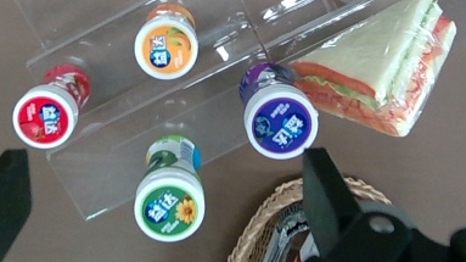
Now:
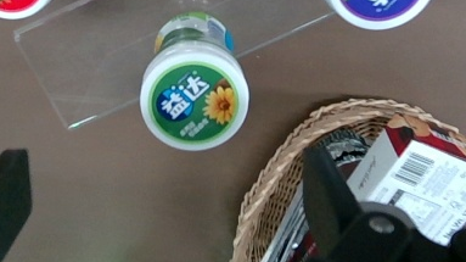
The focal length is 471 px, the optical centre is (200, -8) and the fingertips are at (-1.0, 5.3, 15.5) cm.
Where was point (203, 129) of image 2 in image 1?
[176, 227]
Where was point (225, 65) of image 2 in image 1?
[188, 185]
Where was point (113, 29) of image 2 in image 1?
[116, 148]
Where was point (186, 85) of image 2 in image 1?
[163, 199]
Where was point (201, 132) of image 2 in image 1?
[175, 229]
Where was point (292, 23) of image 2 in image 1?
[241, 139]
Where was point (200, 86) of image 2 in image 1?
[172, 199]
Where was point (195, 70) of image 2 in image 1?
[168, 189]
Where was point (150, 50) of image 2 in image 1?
[142, 162]
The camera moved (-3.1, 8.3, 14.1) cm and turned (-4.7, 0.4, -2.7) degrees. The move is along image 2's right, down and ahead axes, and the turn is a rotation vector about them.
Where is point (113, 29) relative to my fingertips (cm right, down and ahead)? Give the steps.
Same point in image 1: (116, 148)
Lens distortion: small
Without the rotation = (116, 148) rotated by (4.7, -0.4, 2.7) degrees = (108, 102)
Parallax in y = 102 - 29 = 73 px
Pixels from centre = 102 - (-8) = 110 px
Depth = (focal length * move down - pixels from centre * move ahead) / parallax = (471 * 8.3 - 110 * 14.1) / 73 = (3909.3 - 1551) / 73 = 2358.3 / 73 = 32.3 cm
Right of the camera = (x - centre x) * depth / focal length = (113 - 200) * 32.3 / 471 = -6.0 cm
Down from the camera = (y - centre y) * depth / focal length = (29 - (-8)) * 32.3 / 471 = 2.5 cm
Offset = (right, down, depth) - fingertips = (-6.0, 2.5, 32.3) - (-1.0, 5.3, 15.5) = (-5.0, -2.8, 16.8) cm
Between the fingers? no
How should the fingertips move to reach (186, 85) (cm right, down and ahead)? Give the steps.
Same point in image 1: (163, 199)
Lens distortion: small
Without the rotation = (163, 199) rotated by (4.7, -0.4, 2.7) degrees = (152, 153)
Parallax in y = 153 - 85 = 68 px
Pixels from centre = 153 - (-8) = 161 px
Depth = (focal length * move down - pixels from centre * move ahead) / parallax = (471 * 8.3 - 161 * 14.1) / 68 = (3909.3 - 2270.1) / 68 = 1639.2 / 68 = 24.1 cm
Right of the camera = (x - centre x) * depth / focal length = (186 - 200) * 24.1 / 471 = -0.7 cm
Down from the camera = (y - centre y) * depth / focal length = (85 - (-8)) * 24.1 / 471 = 4.8 cm
Offset = (right, down, depth) - fingertips = (-0.7, 4.8, 24.1) - (-1.0, 5.3, 15.5) = (0.3, -0.5, 8.6) cm
Between the fingers? no
